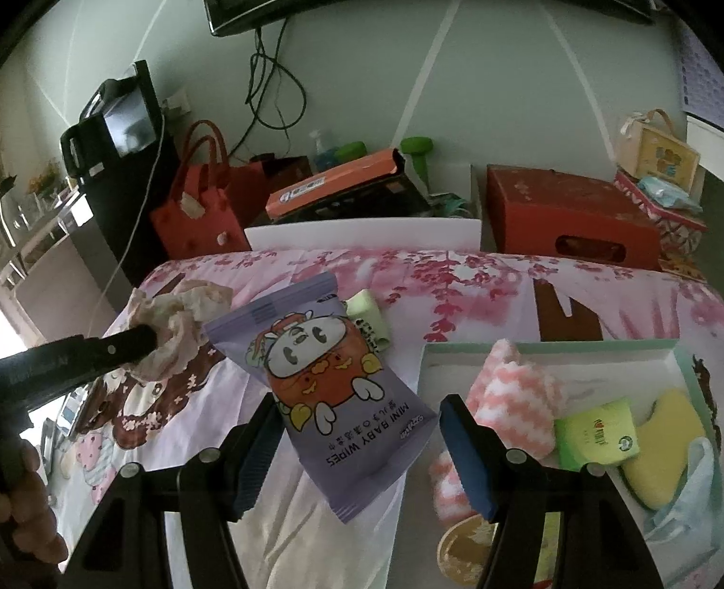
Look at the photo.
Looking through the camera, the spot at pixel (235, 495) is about six centimetres away.
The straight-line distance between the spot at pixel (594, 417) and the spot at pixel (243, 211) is fifty-nine centimetres.
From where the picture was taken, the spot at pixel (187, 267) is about fifty-one centimetres away.
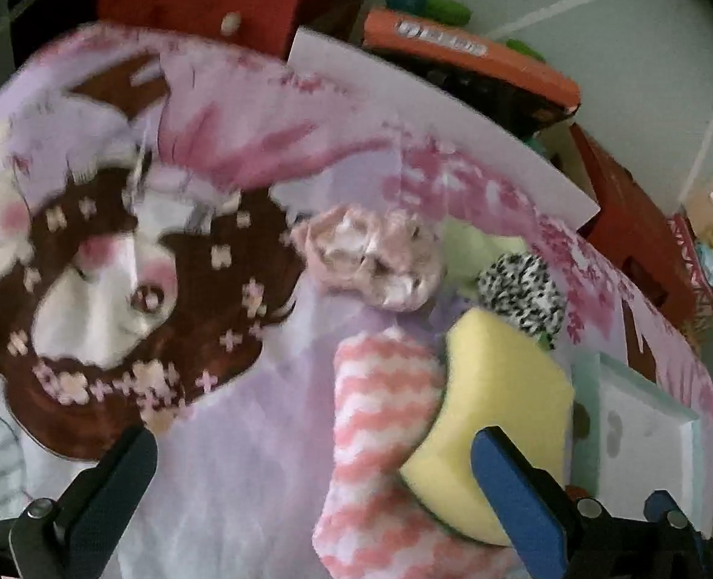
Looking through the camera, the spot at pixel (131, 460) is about eight centimetres away.
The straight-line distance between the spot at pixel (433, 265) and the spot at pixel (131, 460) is nineteen centimetres.
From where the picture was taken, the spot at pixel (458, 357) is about sixteen centimetres away.
